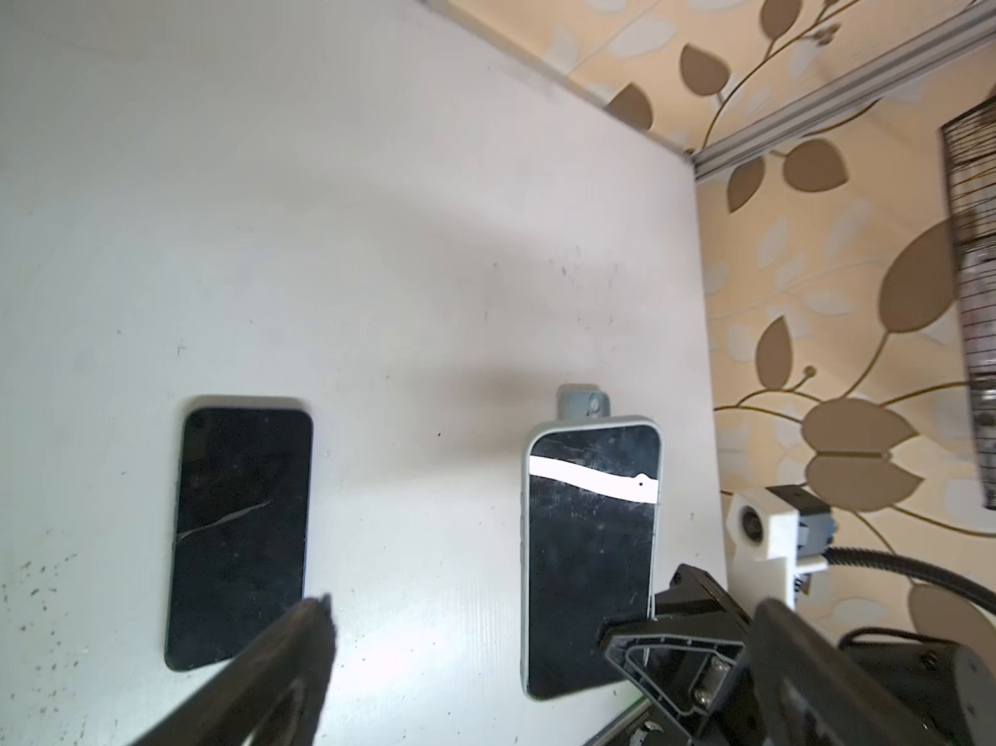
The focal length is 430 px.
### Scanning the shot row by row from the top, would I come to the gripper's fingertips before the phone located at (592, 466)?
no

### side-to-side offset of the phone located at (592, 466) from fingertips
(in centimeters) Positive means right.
2.7

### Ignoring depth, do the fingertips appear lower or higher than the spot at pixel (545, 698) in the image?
higher

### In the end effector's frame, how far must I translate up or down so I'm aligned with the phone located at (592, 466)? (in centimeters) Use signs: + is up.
-5.1

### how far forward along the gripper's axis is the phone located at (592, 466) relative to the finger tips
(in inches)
4.7

